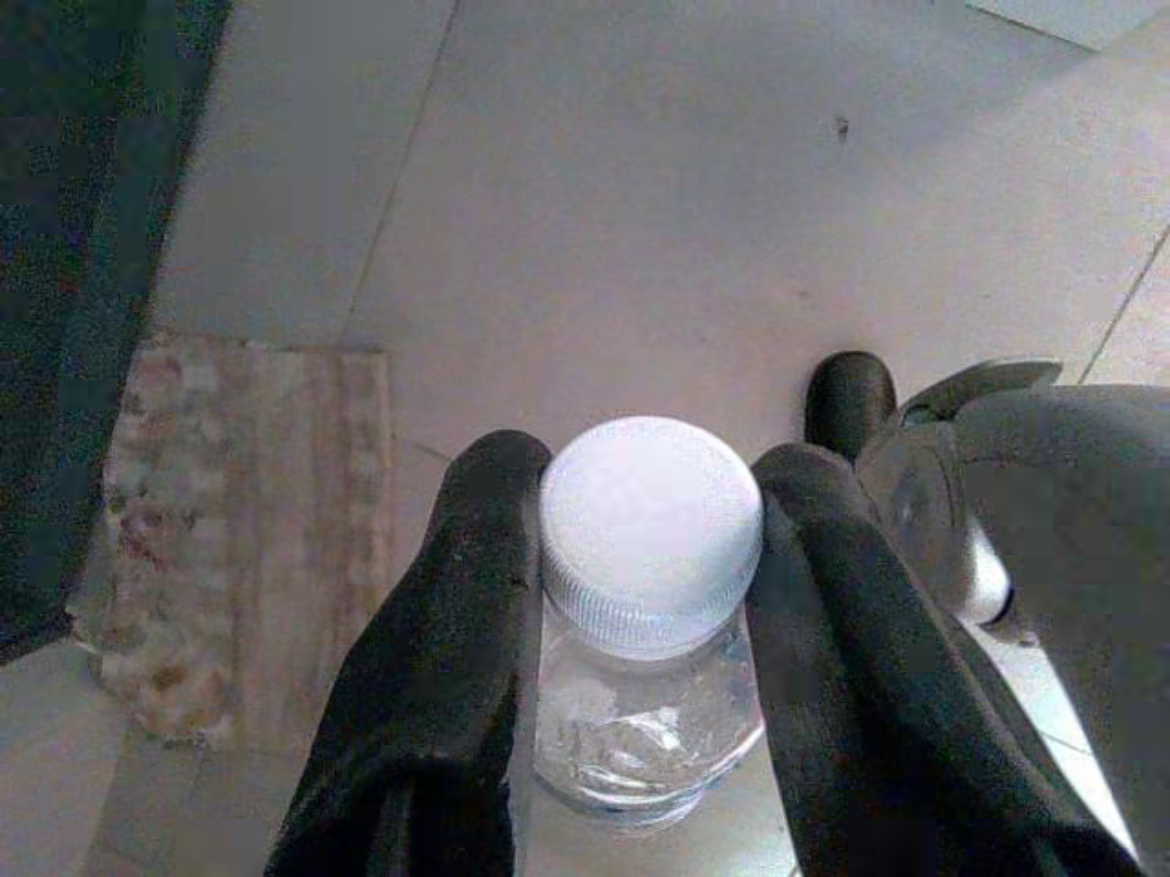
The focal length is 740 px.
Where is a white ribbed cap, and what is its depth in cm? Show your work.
Pixel: (651, 507)
Opposite edges: (650, 417), (650, 658)
Span in the image = 658 - 417 = 241 px
True span ≈ 2.9 cm
Depth = focal length × true span / span in the image = 740 × 2.9 / 241 = 8.9 cm
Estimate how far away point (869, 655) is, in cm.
6.1
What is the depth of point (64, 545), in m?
0.70
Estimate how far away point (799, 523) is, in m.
0.08
